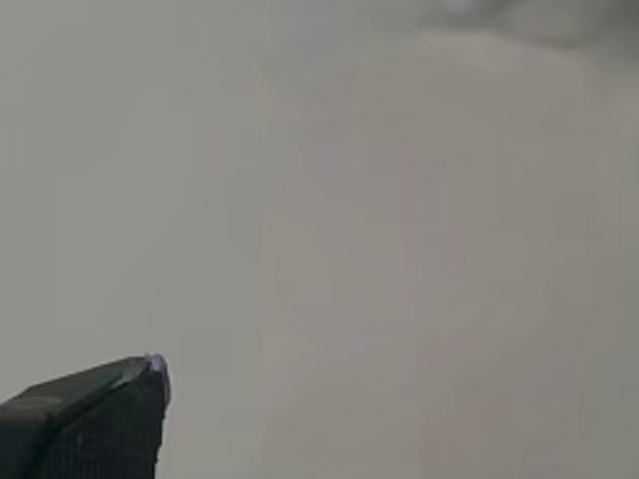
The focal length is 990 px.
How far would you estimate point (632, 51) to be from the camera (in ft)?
1.043

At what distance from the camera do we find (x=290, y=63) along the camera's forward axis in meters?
0.311

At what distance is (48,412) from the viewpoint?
7.9cm

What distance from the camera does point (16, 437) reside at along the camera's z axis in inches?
2.98

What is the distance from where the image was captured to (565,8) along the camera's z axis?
33.1 cm

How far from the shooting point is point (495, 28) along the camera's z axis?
1.084 feet
